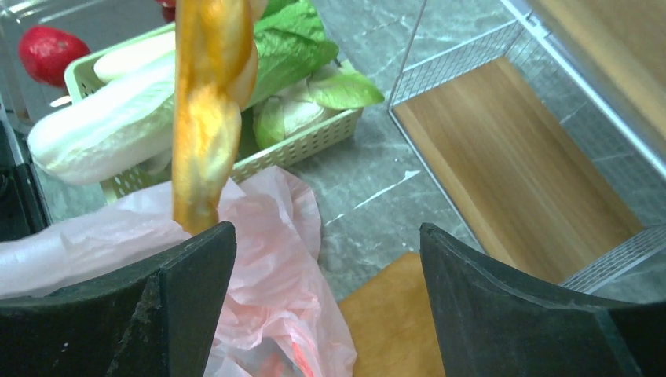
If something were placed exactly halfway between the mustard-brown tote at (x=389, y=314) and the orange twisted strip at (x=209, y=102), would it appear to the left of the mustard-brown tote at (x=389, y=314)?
Yes.

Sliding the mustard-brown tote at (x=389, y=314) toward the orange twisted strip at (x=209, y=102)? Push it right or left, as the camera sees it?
Left.

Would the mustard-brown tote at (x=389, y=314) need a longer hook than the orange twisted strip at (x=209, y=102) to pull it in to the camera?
Yes.

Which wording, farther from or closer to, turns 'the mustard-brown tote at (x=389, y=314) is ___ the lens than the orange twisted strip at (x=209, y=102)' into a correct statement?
Farther from.

